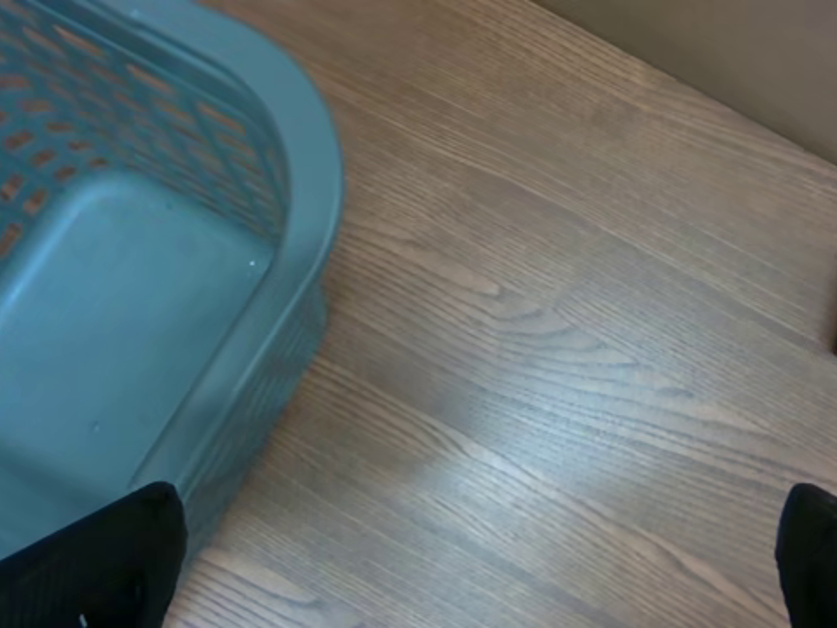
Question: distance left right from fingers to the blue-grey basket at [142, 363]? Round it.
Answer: 25 cm left

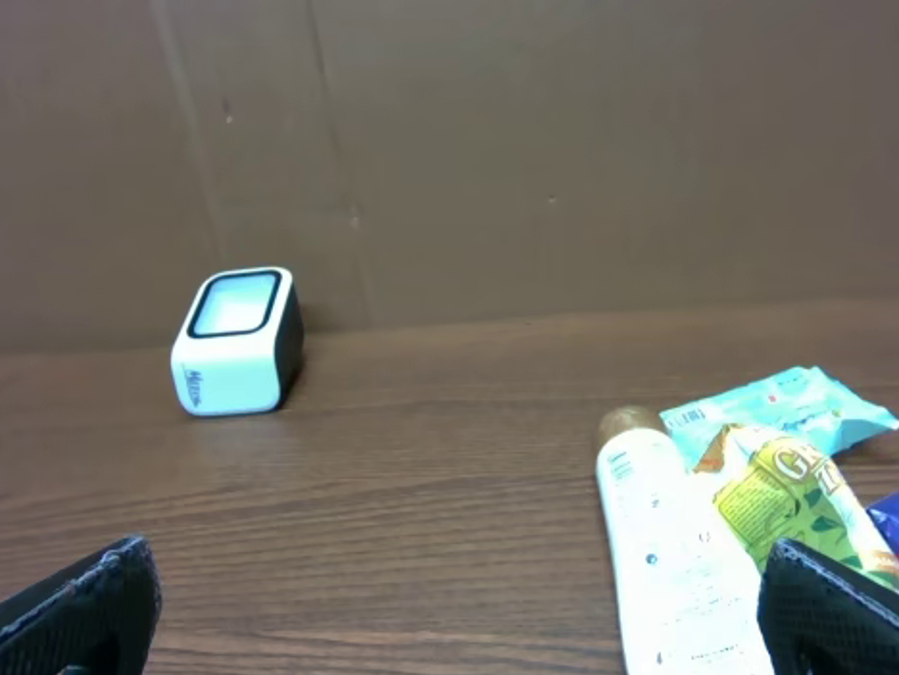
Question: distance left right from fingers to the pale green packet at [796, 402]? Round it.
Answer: 22 cm right

